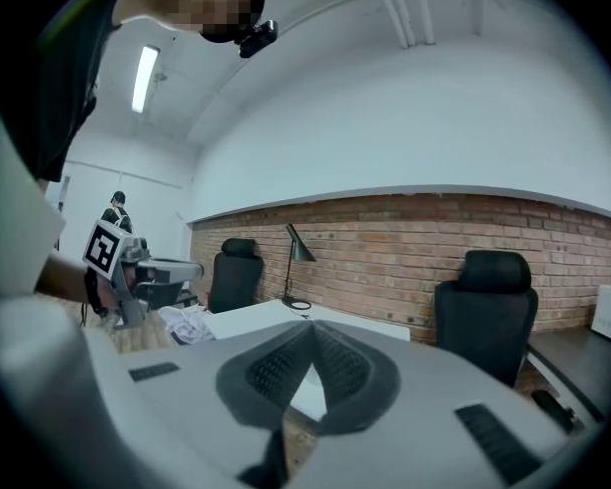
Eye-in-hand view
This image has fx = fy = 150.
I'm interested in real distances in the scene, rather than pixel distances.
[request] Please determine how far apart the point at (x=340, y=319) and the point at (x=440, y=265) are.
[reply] The estimated distance from the point at (x=440, y=265) to the point at (x=340, y=319) is 58.0 centimetres.
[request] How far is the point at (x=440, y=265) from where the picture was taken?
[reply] The z-distance from the camera to the point at (x=440, y=265) is 57.7 centimetres.
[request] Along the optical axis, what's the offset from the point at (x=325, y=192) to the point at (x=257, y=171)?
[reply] The extra depth of the point at (x=257, y=171) over the point at (x=325, y=192) is 42.7 centimetres.
